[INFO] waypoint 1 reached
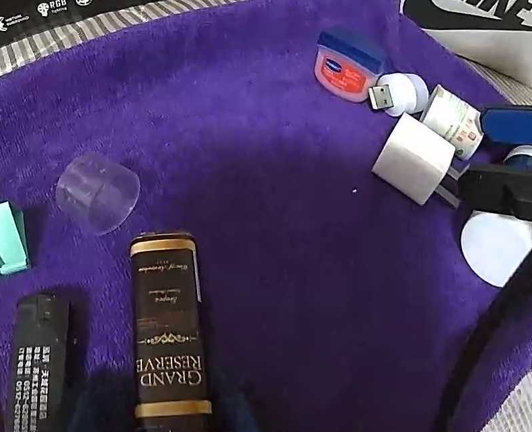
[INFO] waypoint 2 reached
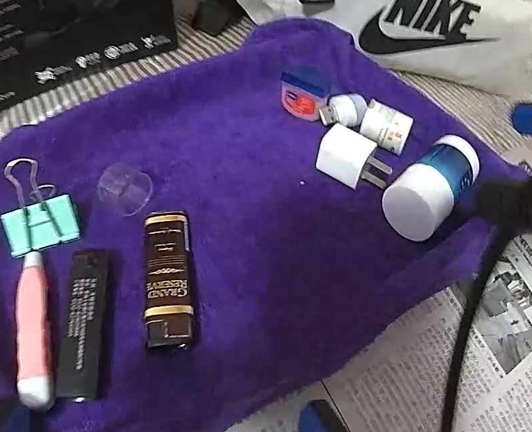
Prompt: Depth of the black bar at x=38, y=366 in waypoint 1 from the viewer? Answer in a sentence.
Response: The black bar at x=38, y=366 in waypoint 1 lies at roughly 10.4 centimeters from the camera.

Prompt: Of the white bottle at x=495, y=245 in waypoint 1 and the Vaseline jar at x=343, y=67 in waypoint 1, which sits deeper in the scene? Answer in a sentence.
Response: Between the white bottle at x=495, y=245 in waypoint 1 and the Vaseline jar at x=343, y=67 in waypoint 1, the more distant from the lens is the Vaseline jar.

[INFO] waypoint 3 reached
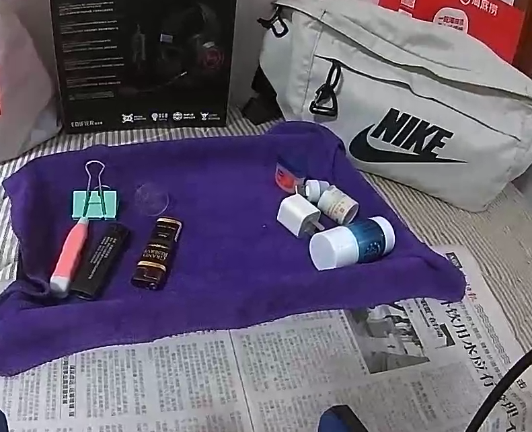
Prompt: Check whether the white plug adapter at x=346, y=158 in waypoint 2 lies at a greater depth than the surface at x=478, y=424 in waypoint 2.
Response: yes

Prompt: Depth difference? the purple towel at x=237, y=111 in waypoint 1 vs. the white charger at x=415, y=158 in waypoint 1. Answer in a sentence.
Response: The range offset of the purple towel at x=237, y=111 in waypoint 1 beyond the white charger at x=415, y=158 in waypoint 1 is 2.9 centimeters.

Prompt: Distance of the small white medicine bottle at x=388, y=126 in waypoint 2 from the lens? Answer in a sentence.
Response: The z-distance from the camera to the small white medicine bottle at x=388, y=126 in waypoint 2 is 26.6 centimeters.

